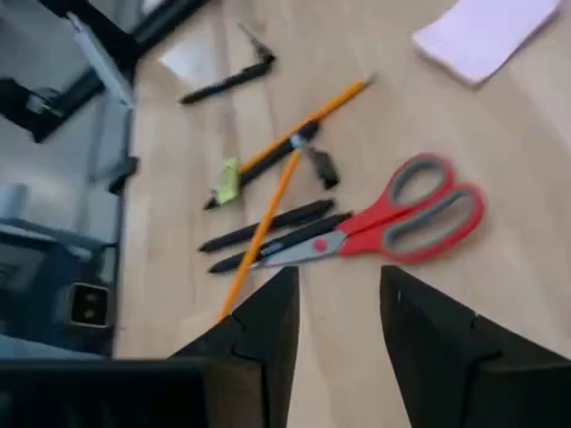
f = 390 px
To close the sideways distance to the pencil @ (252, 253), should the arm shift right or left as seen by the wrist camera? Left.
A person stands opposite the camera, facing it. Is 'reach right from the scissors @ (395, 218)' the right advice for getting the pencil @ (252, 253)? Yes.
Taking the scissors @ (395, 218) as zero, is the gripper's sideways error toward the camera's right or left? Left.
